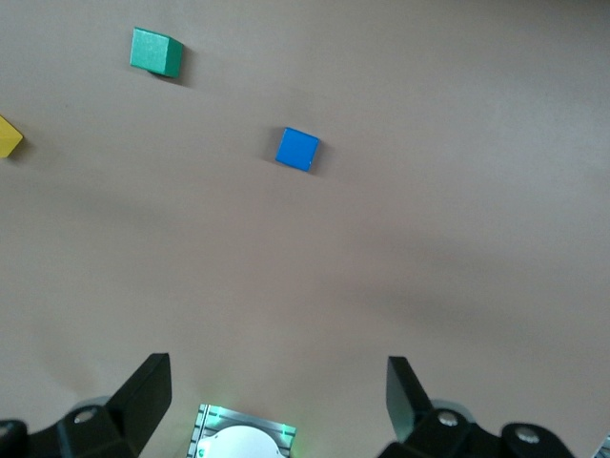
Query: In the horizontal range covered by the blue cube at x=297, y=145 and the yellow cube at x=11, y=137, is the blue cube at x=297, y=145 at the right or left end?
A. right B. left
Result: A
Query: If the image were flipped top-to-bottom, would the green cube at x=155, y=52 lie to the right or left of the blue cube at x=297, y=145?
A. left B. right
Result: A
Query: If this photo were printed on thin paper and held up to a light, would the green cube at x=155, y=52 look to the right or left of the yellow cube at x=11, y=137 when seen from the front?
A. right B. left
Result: A
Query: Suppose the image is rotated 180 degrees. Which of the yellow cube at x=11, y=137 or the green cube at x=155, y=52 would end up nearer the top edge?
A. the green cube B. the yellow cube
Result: B
